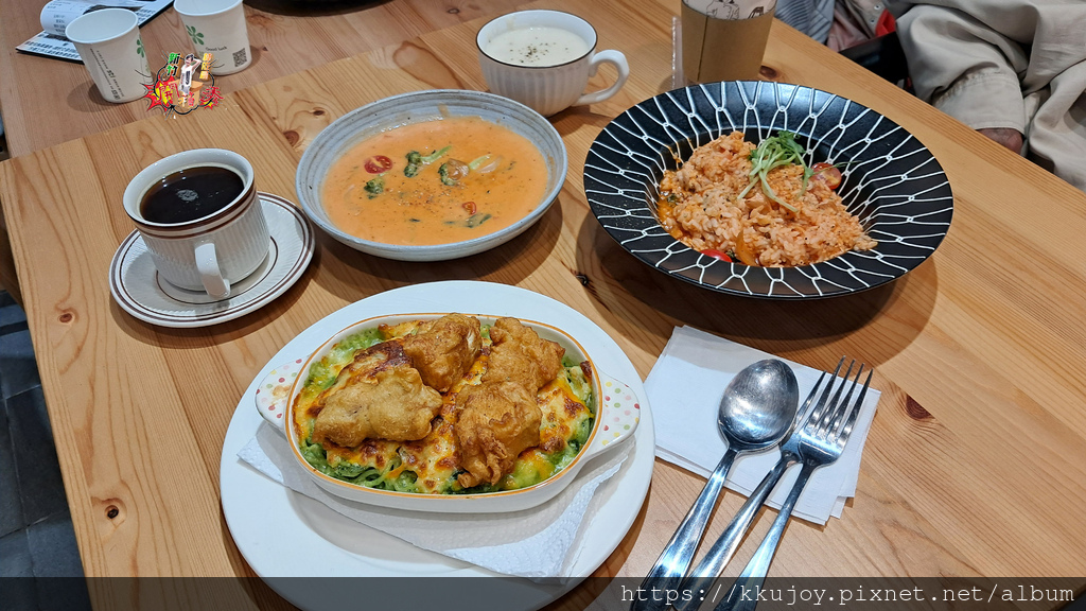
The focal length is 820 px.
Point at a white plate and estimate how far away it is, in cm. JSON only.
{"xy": [198, 306], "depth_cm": 55.7}
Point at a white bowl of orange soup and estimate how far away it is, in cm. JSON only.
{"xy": [433, 174], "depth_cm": 64.2}
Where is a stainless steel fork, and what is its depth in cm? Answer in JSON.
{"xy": [812, 458], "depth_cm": 46.2}
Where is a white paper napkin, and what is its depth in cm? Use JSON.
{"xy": [472, 530], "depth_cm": 41.9}
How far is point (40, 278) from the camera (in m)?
0.590
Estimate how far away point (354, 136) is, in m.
0.661
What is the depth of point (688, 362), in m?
0.518
